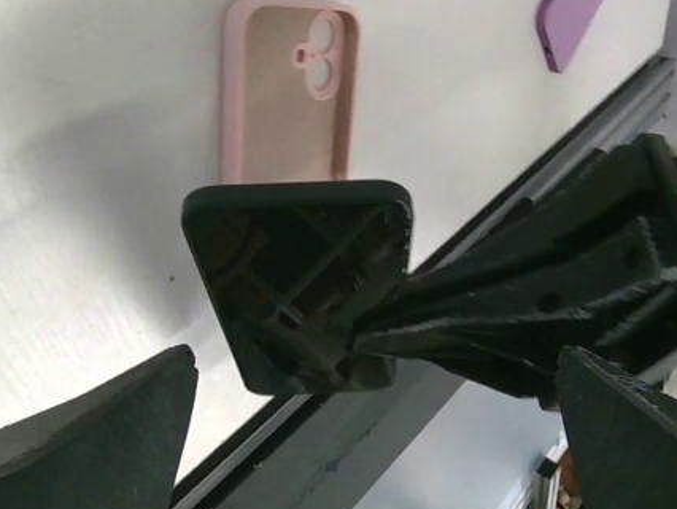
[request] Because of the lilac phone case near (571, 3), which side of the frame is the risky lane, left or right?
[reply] right
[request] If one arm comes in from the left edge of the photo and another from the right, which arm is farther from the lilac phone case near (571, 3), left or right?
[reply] left
